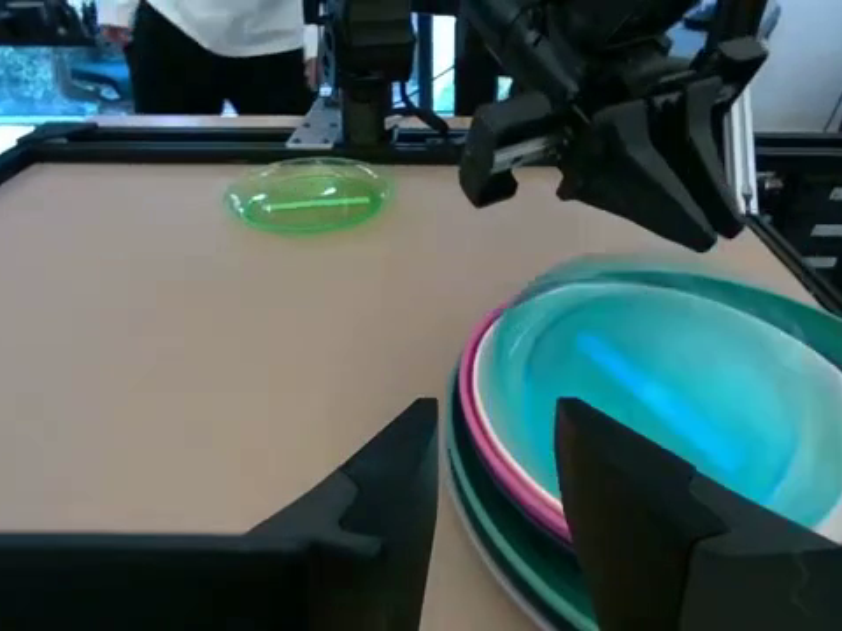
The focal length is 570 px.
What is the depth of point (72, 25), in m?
1.608
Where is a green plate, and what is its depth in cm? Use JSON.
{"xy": [307, 193], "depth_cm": 52.9}
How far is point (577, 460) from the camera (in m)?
0.091
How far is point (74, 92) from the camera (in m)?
2.486
